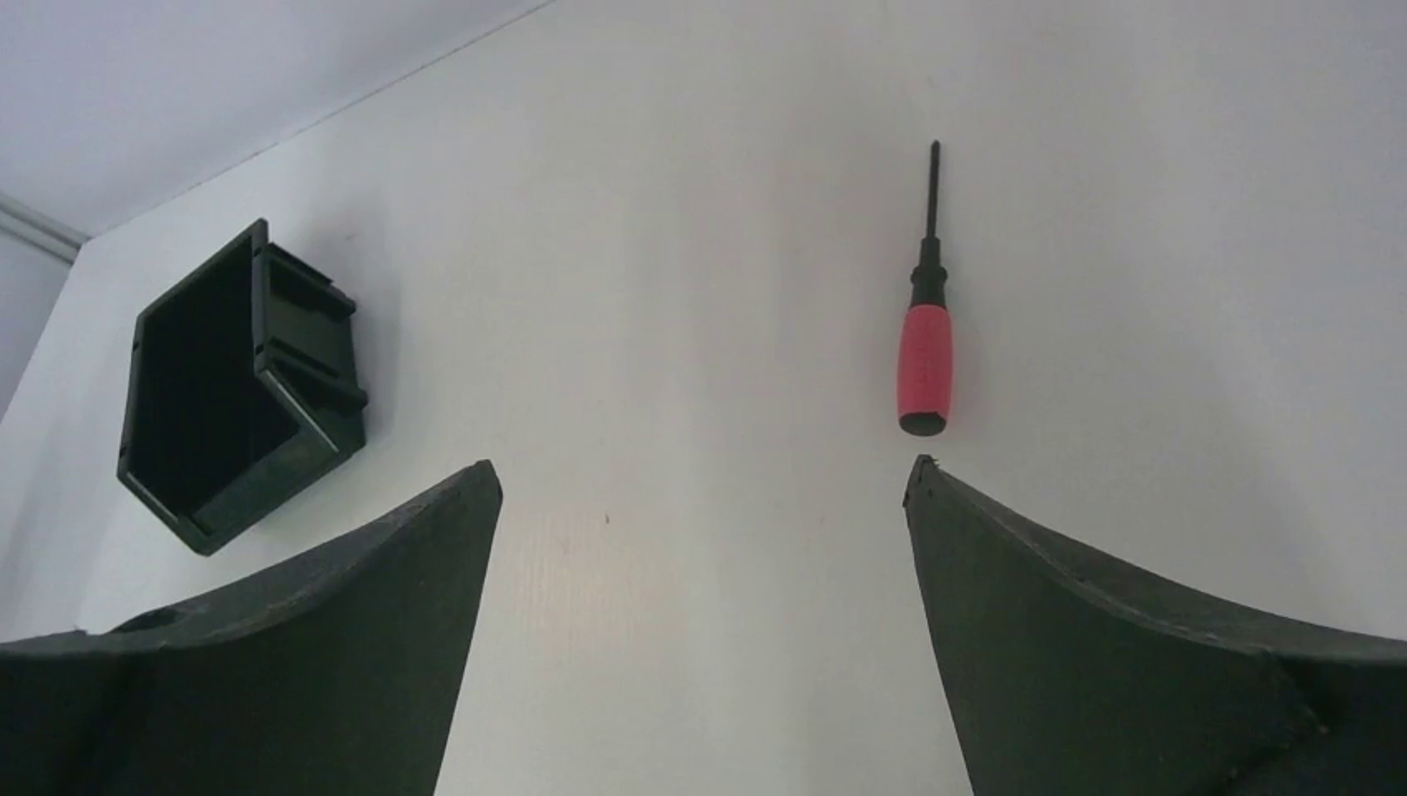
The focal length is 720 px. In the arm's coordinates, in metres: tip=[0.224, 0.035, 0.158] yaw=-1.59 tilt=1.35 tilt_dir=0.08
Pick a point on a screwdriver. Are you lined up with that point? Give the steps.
Screwdriver: pixel (925, 340)
Spot straight below the gripper: (867, 592)
Gap right in the picture ≈ 0.035 m
Gap up in the picture ≈ 0.093 m
Picture right, in the arm's axes = (cos(yaw), sin(yaw)) = (cos(-1.59), sin(-1.59)) = (-0.019, -1.000)
Picture up, in the arm's axes = (-sin(yaw), cos(yaw)) = (1.000, -0.019)
Move = gap right × picture right + gap up × picture up = 0.035 × (-0.019, -1.000) + 0.093 × (1.000, -0.019) = (0.092, -0.037) m
Goal = tip + move = (0.224, 0.035) + (0.092, -0.037) = (0.316, -0.002) m
Distance to move = √(0.092² + (-0.037)²) = 0.099 m
Lined up (within 0.02 m)? 0.099 ≥ 0.02, so no
